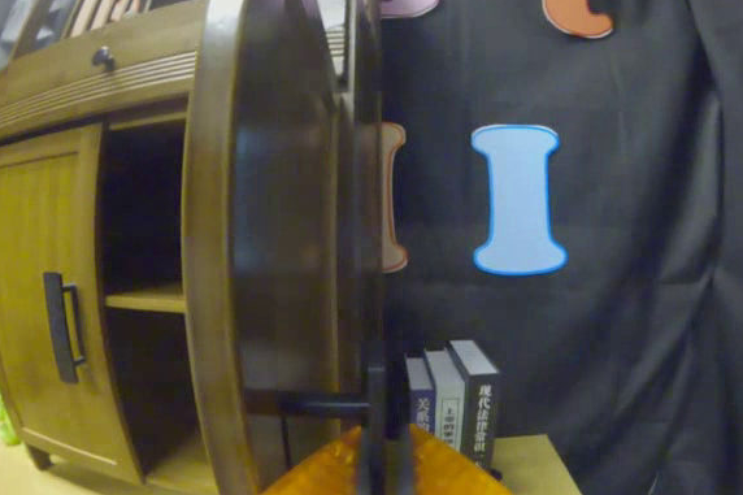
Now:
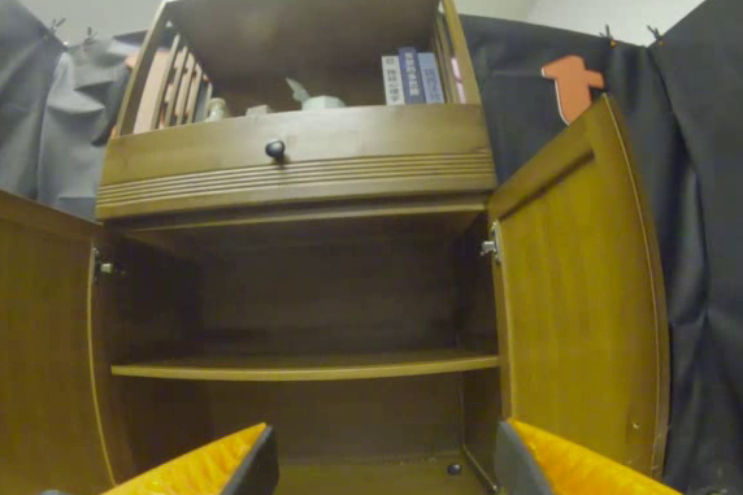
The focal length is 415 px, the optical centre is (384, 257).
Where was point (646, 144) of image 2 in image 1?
[654, 56]
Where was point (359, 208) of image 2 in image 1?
[170, 115]
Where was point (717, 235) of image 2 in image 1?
[736, 179]
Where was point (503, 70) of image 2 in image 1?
out of view
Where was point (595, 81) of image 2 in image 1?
out of view
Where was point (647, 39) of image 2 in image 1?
out of view
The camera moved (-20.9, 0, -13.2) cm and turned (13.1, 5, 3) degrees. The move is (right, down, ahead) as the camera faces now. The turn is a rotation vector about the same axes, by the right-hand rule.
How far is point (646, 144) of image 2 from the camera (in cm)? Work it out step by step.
Same point in image 1: (654, 56)
Lens distortion: too large to triangulate
Depth by eye ~ 88.6 cm
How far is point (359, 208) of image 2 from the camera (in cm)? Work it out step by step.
Same point in image 1: (170, 115)
Lens distortion: too large to triangulate
Depth by eye ~ 47.3 cm
